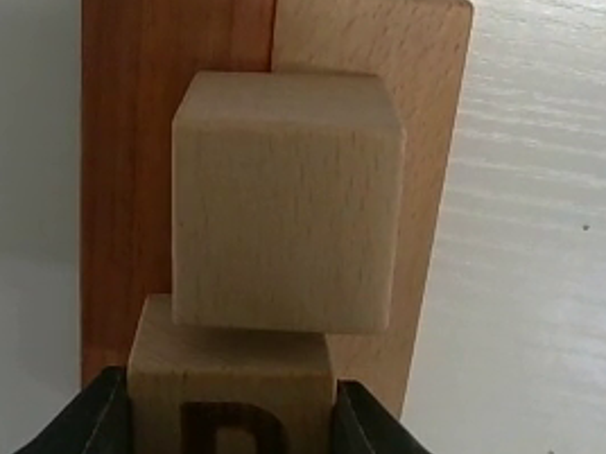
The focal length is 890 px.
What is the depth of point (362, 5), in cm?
13.8
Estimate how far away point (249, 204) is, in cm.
11.5
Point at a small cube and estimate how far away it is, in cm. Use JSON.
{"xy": [286, 156], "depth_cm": 11.3}
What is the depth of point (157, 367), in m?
0.126
